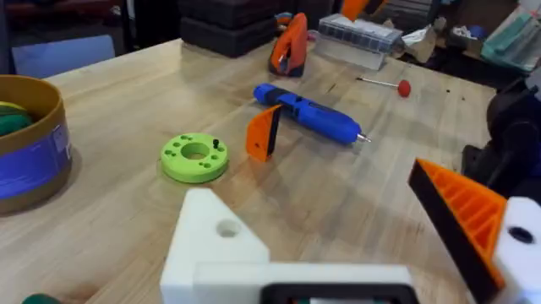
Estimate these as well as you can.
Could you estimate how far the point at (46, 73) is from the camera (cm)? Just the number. 128.6
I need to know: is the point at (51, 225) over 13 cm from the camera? Yes.
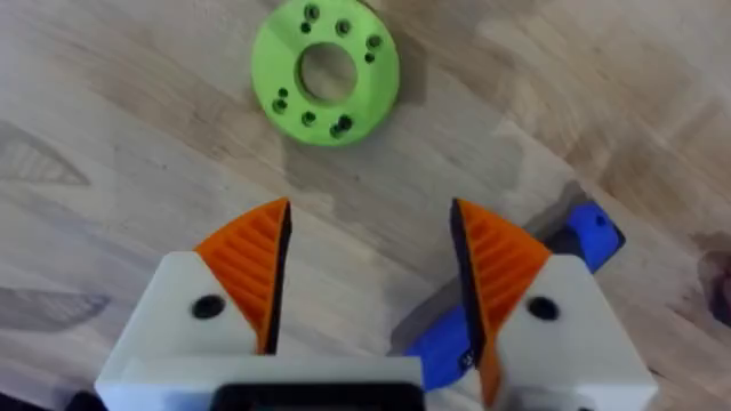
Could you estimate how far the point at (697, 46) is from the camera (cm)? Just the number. 26.8
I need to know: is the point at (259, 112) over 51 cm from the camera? No.
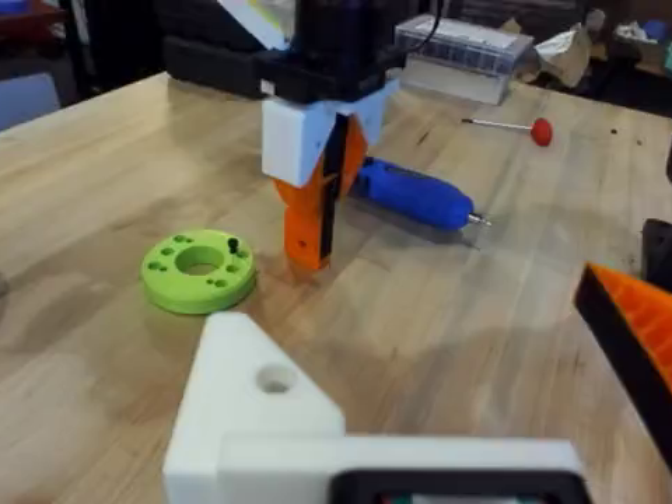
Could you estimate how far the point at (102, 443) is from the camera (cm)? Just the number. 30.1
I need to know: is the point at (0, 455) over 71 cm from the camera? No.
